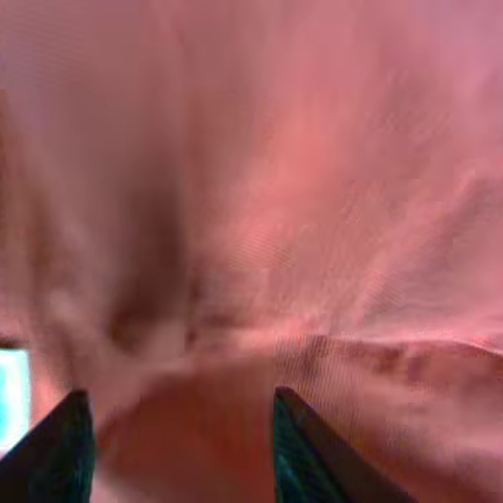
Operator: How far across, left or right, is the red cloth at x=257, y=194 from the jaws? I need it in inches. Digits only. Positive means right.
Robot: +0.7
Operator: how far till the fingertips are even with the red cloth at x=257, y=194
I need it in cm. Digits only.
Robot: 3.7
